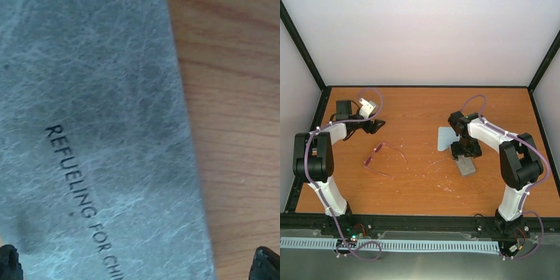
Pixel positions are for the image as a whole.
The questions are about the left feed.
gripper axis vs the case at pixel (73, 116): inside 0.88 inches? no
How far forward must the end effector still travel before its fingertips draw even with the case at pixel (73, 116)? About 0.8 centimeters, forward only.
